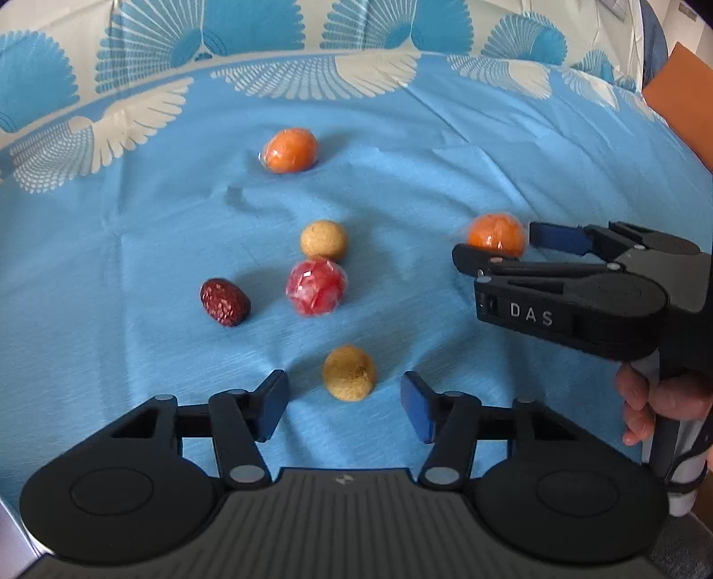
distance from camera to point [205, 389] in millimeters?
156 mm.
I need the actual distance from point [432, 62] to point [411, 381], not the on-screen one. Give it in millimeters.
472 mm.
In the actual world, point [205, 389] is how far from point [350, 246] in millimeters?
119 mm.
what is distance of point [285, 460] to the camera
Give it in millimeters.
142 mm.
